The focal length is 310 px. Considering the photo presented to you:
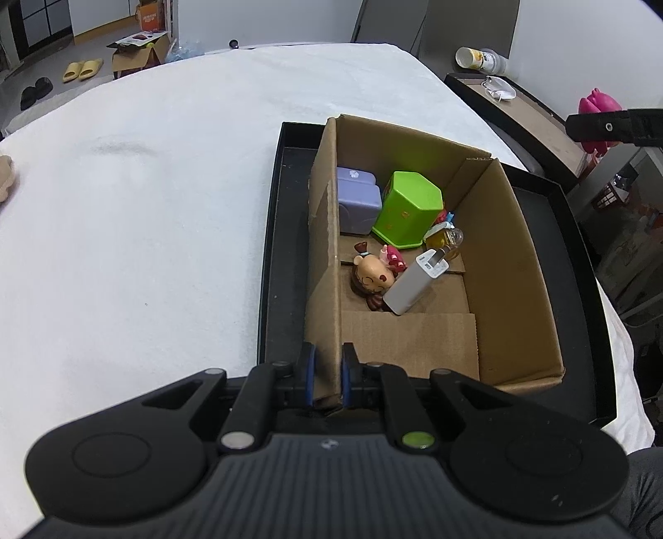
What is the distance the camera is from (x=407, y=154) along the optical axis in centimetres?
24.1

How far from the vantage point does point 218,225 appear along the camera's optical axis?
26.4 cm

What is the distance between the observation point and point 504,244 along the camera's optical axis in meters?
0.22

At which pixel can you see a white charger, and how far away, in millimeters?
(414, 286), 218 millimeters

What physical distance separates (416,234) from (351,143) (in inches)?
3.73

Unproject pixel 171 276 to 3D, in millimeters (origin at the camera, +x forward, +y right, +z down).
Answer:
(234, -130, -1)

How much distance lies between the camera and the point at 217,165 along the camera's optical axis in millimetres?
297

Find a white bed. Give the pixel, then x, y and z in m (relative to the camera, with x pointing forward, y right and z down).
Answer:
[145, 207], at (0.260, -0.179, -0.068)

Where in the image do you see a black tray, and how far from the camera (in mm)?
(274,257), 258 mm

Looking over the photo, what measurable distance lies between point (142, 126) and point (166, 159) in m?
0.09

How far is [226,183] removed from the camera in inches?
11.34

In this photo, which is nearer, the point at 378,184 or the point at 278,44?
the point at 378,184

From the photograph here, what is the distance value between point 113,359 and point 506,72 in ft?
3.54

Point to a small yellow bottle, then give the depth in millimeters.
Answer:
[446,239], 255 millimeters

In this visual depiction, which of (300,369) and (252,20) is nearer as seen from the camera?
(300,369)

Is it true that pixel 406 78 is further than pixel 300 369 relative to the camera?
Yes

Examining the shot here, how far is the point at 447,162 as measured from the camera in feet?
0.80

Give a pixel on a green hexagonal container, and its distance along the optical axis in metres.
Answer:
[408,210], 0.235 metres

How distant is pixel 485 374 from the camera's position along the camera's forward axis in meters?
0.23

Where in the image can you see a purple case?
(356, 199)

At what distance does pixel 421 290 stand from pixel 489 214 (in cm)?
10.1

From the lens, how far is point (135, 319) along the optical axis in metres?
0.21

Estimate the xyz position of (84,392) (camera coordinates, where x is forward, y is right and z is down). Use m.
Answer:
(0.174, -0.193, 0.091)
